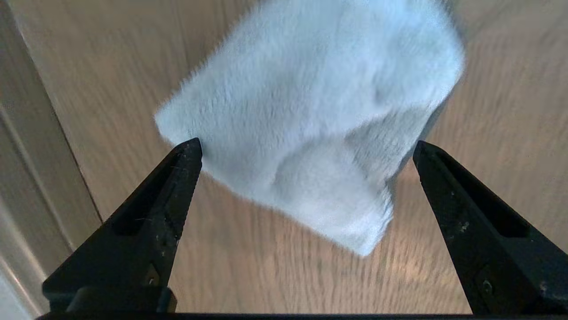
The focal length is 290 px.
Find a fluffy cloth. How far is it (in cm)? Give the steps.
Pixel: (306, 105)
Endpoints: (224, 42), (417, 137)
Apparent size = sqrt((417 - 224)^2 + (137 - 42)^2) = 215 px
Real size ≈ 11.7 cm
Distance = focal length * real size / apparent size = 290 * 11.7 / 215 = 15.8 cm
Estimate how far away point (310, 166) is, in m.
0.17
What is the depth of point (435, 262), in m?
0.21
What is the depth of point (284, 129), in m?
0.16
